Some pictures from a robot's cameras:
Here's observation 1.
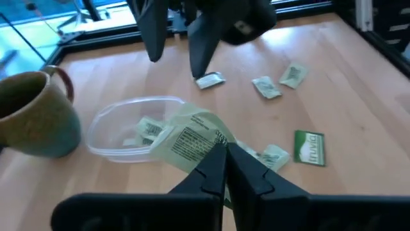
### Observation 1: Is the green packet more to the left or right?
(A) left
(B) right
B

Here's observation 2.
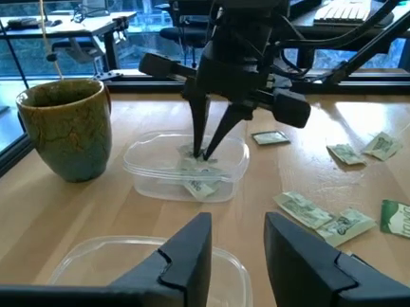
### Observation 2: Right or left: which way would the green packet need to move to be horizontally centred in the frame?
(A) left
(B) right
A

